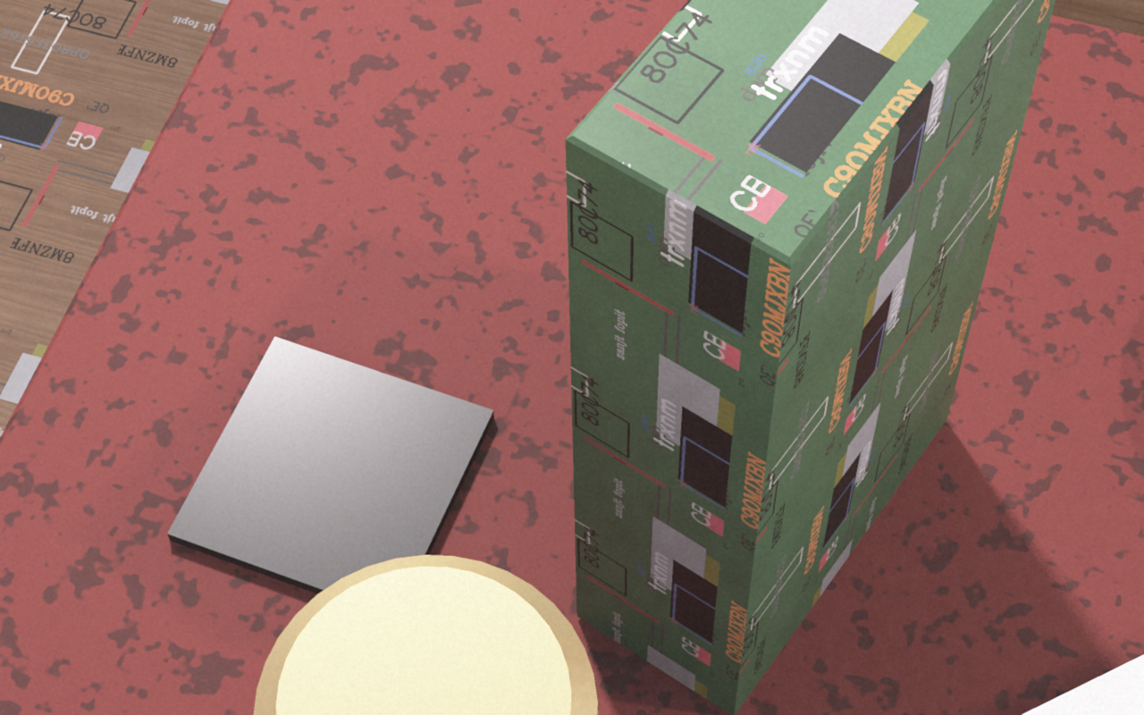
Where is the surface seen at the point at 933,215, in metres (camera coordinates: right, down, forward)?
(0.064, -0.025, 0.400)

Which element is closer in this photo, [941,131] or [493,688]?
[493,688]

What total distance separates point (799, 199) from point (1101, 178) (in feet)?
0.781

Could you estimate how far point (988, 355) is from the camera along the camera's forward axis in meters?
0.530

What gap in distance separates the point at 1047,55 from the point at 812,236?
262 mm

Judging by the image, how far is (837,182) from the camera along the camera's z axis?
342 millimetres

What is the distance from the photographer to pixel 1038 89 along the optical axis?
0.571 metres

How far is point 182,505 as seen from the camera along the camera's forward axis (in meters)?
0.507

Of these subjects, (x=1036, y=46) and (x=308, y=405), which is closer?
(x=1036, y=46)

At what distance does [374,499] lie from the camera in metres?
0.508

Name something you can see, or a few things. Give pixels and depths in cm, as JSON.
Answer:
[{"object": "tile", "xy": [330, 470], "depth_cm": 51.2}]

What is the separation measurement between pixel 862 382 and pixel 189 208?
0.205 m

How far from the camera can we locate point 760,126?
34.8 cm

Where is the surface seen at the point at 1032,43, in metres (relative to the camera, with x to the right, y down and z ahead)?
(0.082, -0.056, 0.397)

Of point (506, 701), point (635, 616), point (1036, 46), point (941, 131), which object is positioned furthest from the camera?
point (635, 616)

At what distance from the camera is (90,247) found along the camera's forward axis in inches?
61.63

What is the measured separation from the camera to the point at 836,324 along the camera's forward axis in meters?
0.379

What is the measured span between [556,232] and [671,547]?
0.134 metres
